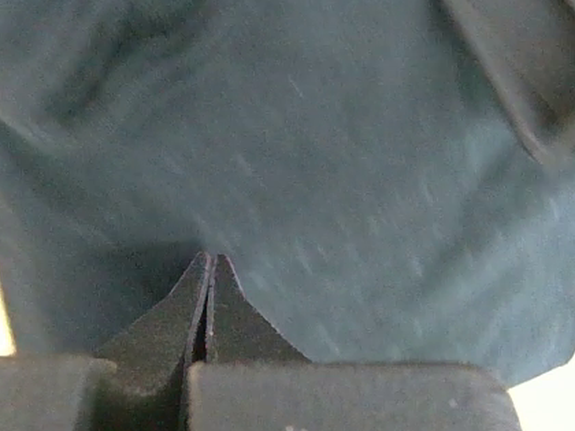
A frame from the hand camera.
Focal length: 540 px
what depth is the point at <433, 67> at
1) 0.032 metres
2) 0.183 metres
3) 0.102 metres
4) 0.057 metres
2) 0.183 metres
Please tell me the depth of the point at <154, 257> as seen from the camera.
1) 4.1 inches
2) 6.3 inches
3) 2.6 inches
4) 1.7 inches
2) 6.3 inches
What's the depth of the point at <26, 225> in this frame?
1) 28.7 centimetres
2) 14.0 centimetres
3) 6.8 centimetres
2) 14.0 centimetres
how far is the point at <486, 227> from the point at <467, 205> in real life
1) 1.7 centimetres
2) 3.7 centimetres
1) 1.7 centimetres
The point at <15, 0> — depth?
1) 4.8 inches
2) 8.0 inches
1) 4.8 inches
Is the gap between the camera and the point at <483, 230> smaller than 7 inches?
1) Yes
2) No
2) No
